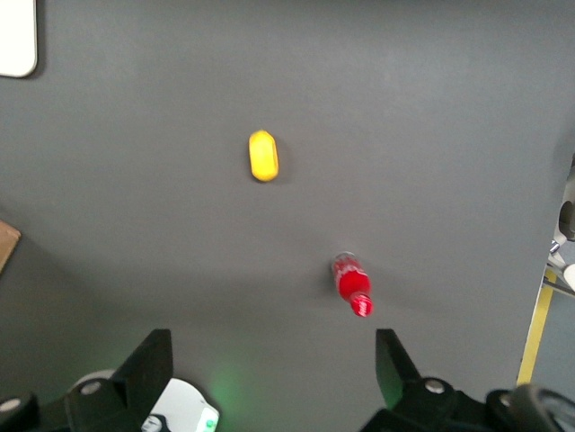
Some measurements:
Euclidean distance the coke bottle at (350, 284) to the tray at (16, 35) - 68.3 cm
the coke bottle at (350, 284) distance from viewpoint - 50.7 cm
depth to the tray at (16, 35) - 57.7 cm
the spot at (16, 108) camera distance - 59.9 cm
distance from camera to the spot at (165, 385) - 13.8 cm
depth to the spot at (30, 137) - 60.7 cm
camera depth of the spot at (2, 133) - 60.6 cm
